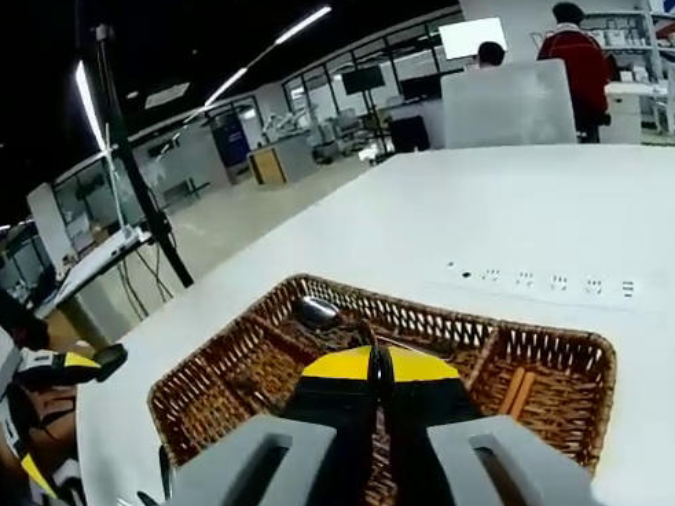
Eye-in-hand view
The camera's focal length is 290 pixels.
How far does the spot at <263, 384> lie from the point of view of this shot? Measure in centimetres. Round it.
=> about 28 centimetres
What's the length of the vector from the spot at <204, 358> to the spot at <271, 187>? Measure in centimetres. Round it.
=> about 469 centimetres
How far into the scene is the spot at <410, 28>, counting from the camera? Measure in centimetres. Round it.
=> about 379 centimetres
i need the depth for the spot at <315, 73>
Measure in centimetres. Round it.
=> about 495 centimetres
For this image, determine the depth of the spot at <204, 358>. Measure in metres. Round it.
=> about 0.28 metres
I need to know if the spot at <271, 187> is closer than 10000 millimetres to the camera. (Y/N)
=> Y
